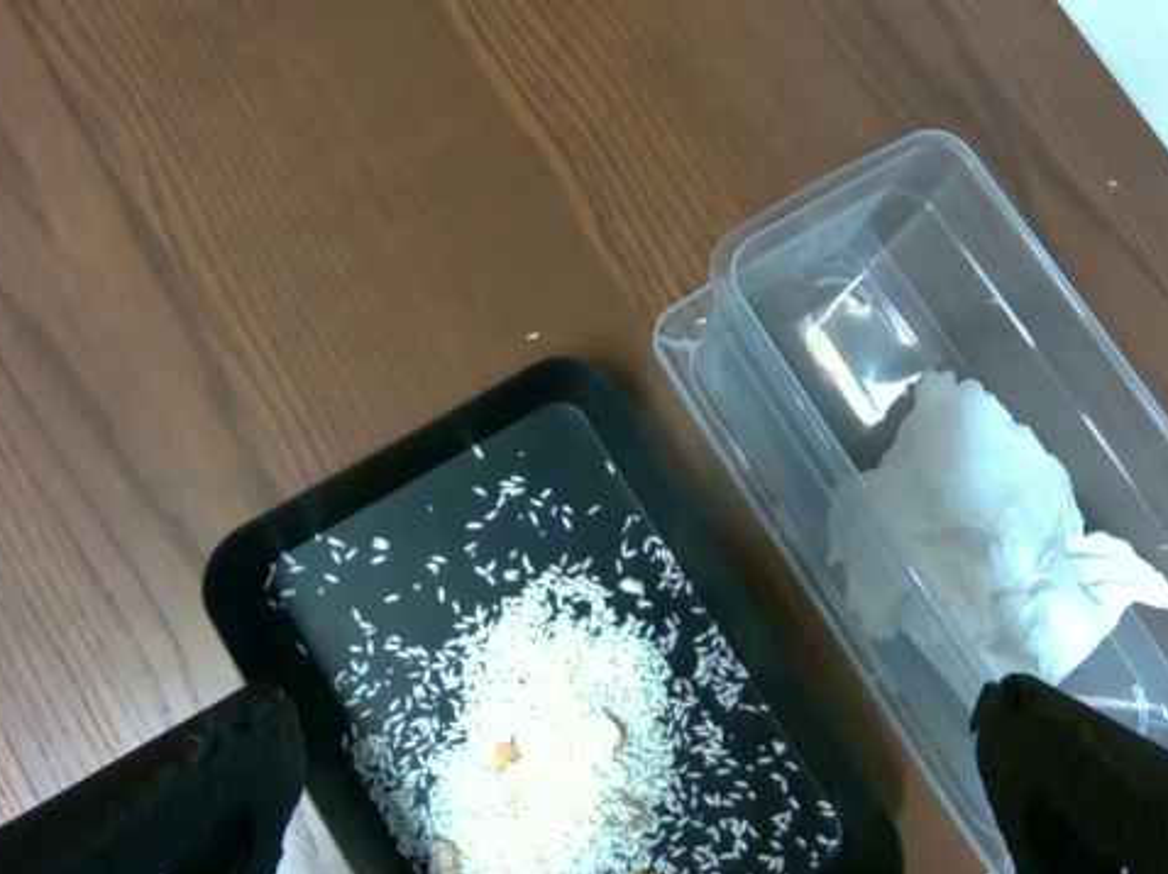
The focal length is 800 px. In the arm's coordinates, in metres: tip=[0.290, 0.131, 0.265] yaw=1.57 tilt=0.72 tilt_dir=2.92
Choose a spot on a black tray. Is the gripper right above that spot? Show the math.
Black tray: pixel (262, 626)
Where the gripper would land: (512, 655)
Gap right in the image ≈ -0.108 m
Gap up in the image ≈ 0.010 m
Image right, in the arm's axes = (cos(yaw), sin(yaw)) = (cos(1.57), sin(1.57)) = (0.001, 1.000)
Image up, in the arm's axes = (-sin(yaw), cos(yaw)) = (-1.000, 0.001)
Move = gap right × image right + gap up × image up = -0.108 × (0.001, 1.000) + 0.010 × (-1.000, 0.001) = (-0.010, -0.108) m
Goal = tip + move = (0.290, 0.131) + (-0.010, -0.108) = (0.280, 0.023) m
Distance to move = √((-0.010)² + (-0.108)²) = 0.108 m
Lined up (within 0.02 m)? 0.108 ≥ 0.02, so no
